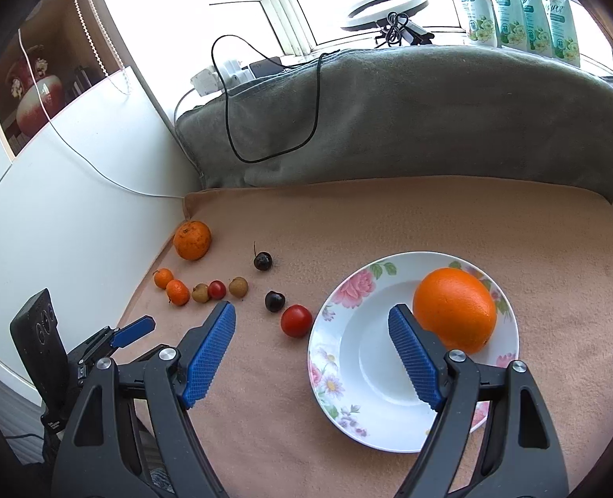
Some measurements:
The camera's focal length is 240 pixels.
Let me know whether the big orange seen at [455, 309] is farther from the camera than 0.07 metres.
yes
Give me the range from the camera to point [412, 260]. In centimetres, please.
21.9 centimetres
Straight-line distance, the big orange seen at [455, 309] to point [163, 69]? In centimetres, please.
64.2 centimetres
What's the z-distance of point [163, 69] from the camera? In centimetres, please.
35.1 centimetres
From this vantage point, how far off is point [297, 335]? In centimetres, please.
23.3 centimetres
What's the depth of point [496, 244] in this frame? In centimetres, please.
20.9 centimetres
